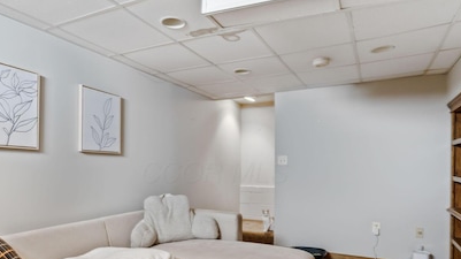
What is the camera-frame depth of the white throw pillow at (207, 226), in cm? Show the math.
Opposite edges: (191, 228), (219, 228)
Physical size across the view ≈ 27.7 cm
Size in the image = 219 - 191 = 28 px
Focal length ≈ 310 px
Distance from the camera = focal length * physical size / size in the image = 310 * 27.7 / 28 = 306.7 cm
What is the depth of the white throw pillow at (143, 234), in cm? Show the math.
Opposite edges: (144, 218), (144, 247)
Physical size across the view ≈ 26.5 cm
Size in the image = 247 - 218 = 29 px
Distance from the camera = focal length * physical size / size in the image = 310 * 26.5 / 29 = 283.3 cm
